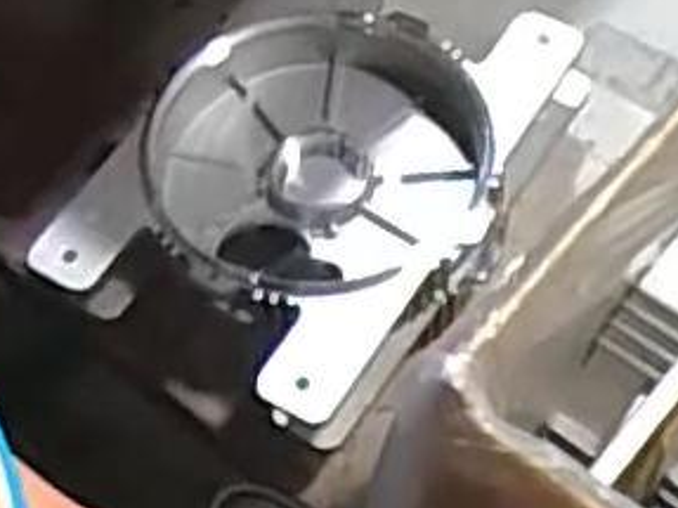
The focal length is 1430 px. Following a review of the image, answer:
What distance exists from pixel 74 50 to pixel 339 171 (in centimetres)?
21.8

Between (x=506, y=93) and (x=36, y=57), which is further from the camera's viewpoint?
(x=36, y=57)

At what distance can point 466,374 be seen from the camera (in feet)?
1.500

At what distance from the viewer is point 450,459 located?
0.464 metres

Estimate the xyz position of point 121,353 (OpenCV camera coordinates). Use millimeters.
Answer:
(-119, 54, 788)

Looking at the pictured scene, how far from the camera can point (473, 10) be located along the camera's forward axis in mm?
892

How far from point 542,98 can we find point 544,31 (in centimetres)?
4.1

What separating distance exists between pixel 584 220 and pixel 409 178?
0.291 m

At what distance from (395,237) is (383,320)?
0.229 ft

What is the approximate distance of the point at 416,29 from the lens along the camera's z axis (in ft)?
2.588

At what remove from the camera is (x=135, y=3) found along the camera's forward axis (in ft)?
2.975

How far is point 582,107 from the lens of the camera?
2.730ft

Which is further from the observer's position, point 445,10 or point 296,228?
point 445,10

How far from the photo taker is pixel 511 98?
2.595 feet

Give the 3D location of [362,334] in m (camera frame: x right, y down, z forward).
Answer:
(0.011, 0.038, 0.691)

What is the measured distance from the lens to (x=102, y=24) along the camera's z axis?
904 millimetres

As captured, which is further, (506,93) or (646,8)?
(646,8)

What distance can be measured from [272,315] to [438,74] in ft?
0.580

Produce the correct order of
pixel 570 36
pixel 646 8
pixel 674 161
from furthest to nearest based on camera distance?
pixel 646 8
pixel 570 36
pixel 674 161

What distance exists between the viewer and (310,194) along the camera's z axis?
0.779 meters

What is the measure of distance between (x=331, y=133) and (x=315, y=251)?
70mm

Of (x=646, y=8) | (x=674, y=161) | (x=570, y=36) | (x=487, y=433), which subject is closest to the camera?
(x=487, y=433)

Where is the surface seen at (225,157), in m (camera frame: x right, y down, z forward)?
(-0.063, -0.054, 0.798)
